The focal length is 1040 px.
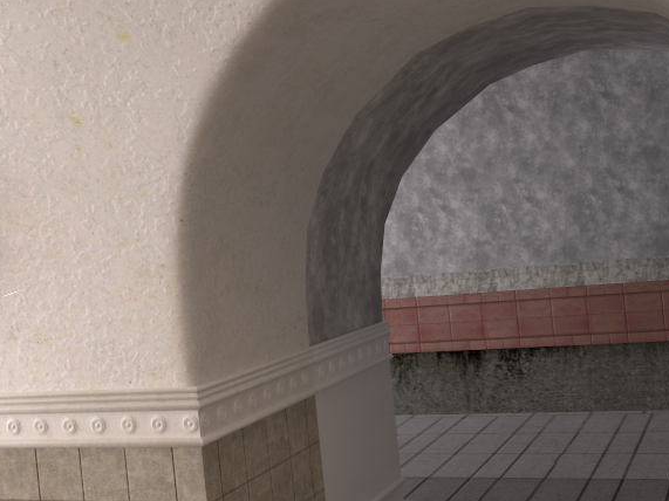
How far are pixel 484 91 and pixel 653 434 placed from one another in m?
4.47

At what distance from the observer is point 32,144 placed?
4.47 meters

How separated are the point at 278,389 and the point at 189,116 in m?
1.69

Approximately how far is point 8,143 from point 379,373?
10.0ft

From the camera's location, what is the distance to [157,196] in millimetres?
4375

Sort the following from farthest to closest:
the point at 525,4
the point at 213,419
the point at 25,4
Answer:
the point at 525,4 → the point at 213,419 → the point at 25,4

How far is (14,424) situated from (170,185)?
4.88 ft

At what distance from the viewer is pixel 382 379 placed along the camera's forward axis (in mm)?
6751

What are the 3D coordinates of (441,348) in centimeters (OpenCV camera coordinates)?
(127, 117, 1260)

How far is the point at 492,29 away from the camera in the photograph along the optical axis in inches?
217

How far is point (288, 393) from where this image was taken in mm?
5397

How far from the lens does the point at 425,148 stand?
476 inches

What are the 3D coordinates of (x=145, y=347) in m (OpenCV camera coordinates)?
(-0.84, 0.43, 4.58)

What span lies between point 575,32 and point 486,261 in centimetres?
649

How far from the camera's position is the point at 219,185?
458cm

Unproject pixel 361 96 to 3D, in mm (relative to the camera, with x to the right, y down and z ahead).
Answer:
(137, -796, 5374)

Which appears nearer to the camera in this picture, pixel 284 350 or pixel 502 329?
pixel 284 350

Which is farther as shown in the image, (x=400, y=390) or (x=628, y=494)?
(x=400, y=390)

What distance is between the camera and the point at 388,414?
679cm

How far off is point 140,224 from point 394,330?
857cm

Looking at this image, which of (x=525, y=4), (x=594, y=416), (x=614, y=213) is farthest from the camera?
(x=614, y=213)

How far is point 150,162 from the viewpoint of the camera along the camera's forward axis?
4.33 meters
